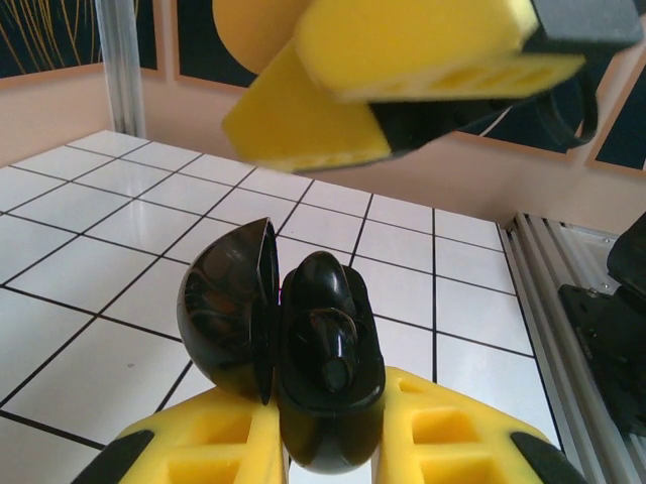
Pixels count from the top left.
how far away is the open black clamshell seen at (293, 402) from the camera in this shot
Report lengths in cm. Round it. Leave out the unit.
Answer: 7
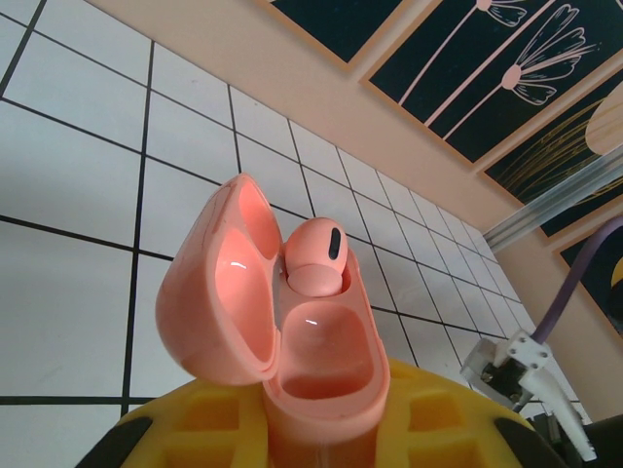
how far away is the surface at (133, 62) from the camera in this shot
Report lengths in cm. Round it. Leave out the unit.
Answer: 39
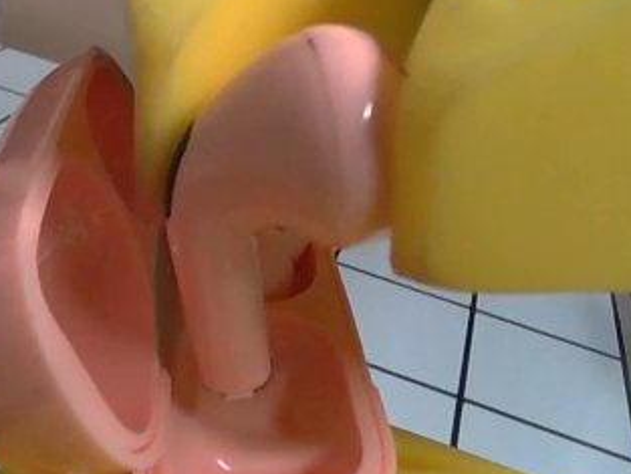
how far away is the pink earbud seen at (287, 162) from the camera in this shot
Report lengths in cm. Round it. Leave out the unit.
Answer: 5
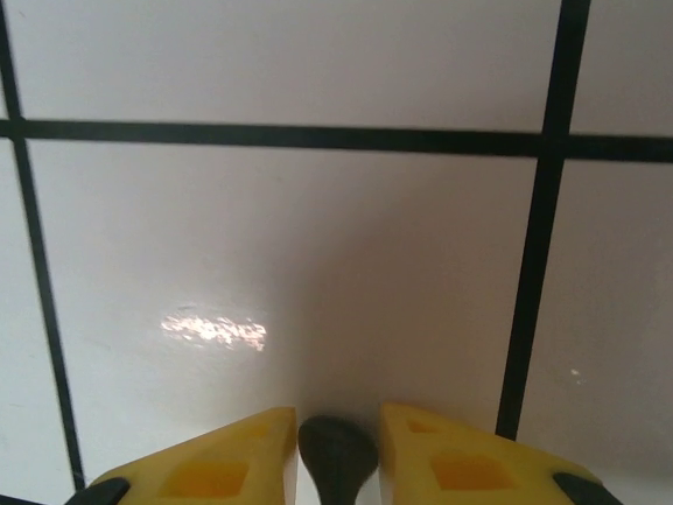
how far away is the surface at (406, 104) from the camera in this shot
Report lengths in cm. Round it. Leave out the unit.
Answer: 8
